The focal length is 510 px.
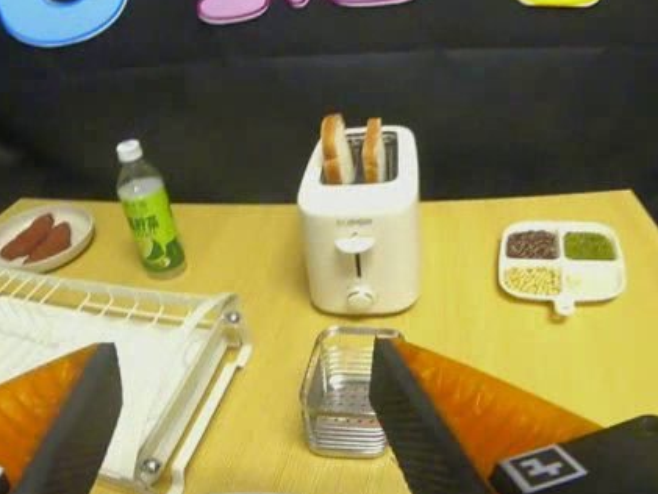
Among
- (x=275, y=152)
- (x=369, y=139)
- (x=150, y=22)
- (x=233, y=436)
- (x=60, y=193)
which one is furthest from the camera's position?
(x=60, y=193)

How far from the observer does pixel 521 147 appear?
2.658ft

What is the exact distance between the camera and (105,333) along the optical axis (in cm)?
54.1

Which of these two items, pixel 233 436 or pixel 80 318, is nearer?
pixel 233 436

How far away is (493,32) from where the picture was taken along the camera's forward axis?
68.7 centimetres

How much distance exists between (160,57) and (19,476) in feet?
2.56

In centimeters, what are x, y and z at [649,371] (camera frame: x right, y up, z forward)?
(32.2, -15.9, 42.7)

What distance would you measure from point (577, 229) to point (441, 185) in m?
0.28

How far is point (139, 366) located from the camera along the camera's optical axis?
49.7 cm

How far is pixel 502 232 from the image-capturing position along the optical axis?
67.6 cm

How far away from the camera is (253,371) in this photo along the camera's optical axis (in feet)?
1.67

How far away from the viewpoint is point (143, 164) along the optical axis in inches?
22.41

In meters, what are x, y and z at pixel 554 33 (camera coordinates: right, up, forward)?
(0.369, 0.357, 0.684)

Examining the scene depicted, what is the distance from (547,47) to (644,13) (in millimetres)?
207

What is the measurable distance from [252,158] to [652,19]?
0.75m

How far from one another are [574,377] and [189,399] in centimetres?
36.4

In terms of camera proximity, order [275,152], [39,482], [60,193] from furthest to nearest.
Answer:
[60,193] > [275,152] > [39,482]

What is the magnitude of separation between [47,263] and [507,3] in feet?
2.66

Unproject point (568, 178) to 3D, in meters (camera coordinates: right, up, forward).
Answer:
(0.434, 0.118, 0.847)

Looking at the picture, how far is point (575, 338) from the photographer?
0.49 metres

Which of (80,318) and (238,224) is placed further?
(238,224)

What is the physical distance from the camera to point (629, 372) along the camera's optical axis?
433 millimetres

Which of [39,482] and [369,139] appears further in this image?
[369,139]
